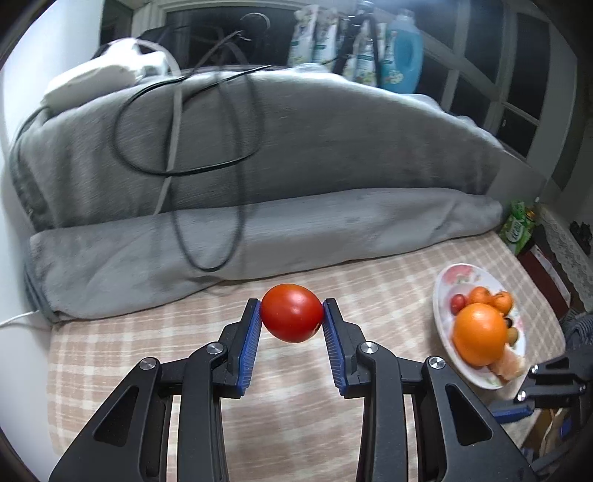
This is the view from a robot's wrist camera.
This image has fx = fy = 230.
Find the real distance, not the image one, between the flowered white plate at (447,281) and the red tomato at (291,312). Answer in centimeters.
about 23.5 cm
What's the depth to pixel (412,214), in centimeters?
about 29.2 cm
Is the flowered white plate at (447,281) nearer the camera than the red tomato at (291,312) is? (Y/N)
N
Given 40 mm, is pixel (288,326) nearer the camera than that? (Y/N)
N
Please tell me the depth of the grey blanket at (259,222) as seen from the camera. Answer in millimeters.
about 218 mm
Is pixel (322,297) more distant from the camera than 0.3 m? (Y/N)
N
